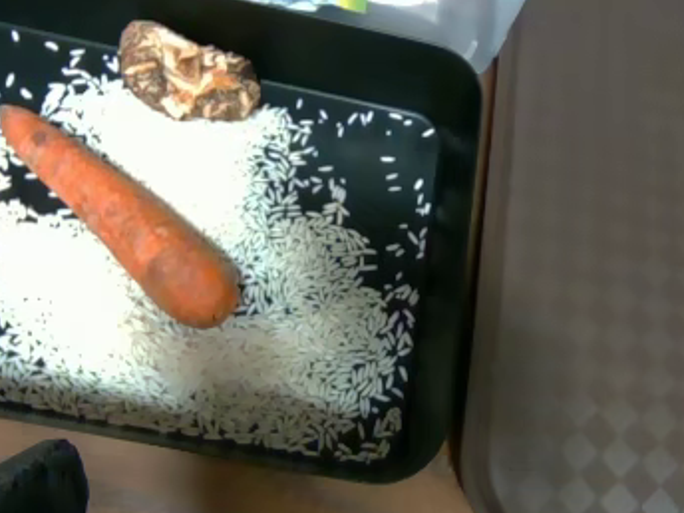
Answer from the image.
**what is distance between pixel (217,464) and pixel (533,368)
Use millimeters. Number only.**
132

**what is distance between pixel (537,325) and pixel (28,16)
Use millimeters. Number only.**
269

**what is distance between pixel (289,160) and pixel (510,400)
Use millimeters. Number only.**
143

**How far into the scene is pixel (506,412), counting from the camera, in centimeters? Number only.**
25.9

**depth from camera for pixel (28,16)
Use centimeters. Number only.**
30.4

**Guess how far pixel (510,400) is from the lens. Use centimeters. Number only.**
26.1

